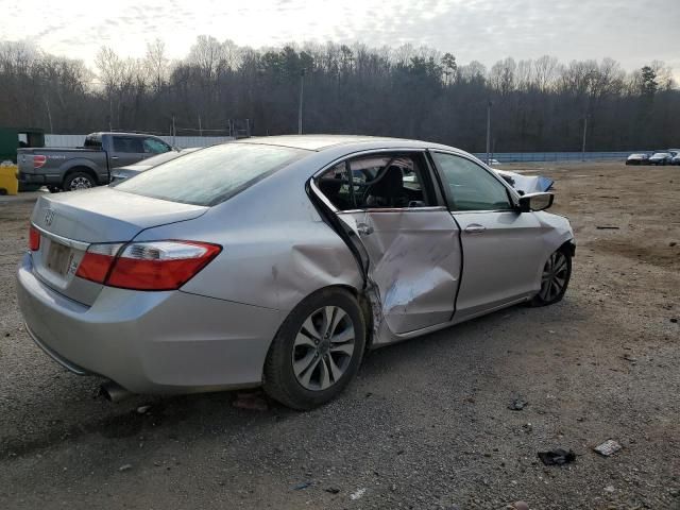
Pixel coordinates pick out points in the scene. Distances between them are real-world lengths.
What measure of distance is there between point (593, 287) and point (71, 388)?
5288mm

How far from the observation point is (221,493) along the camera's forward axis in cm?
262

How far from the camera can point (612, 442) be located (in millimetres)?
3109

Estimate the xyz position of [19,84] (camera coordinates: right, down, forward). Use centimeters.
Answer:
(-4357, -2319, 7831)

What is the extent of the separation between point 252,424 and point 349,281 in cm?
98

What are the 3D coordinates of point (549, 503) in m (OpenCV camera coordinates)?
(0.95, 1.13, 2.61)

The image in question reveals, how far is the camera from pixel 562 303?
5695 mm

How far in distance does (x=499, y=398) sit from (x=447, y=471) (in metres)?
0.92

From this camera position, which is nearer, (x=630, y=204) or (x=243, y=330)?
(x=243, y=330)

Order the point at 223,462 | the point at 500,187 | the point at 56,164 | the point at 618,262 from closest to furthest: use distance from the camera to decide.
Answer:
the point at 223,462 → the point at 500,187 → the point at 618,262 → the point at 56,164

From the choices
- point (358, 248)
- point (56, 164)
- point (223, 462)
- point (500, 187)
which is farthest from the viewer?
point (56, 164)

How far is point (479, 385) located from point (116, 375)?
7.47 ft

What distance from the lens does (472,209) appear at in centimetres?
436

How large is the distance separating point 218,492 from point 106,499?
0.48 m

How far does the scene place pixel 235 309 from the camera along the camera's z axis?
113 inches

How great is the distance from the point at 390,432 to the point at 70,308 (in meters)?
1.79

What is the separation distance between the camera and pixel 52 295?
2986mm

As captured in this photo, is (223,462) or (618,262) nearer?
(223,462)

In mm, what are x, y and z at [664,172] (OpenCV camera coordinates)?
(22389, -5680, 39719)

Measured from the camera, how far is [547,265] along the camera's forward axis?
5340 mm

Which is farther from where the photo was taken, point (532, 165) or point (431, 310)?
point (532, 165)

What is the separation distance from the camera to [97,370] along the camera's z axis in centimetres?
275

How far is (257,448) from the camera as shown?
2.99 m
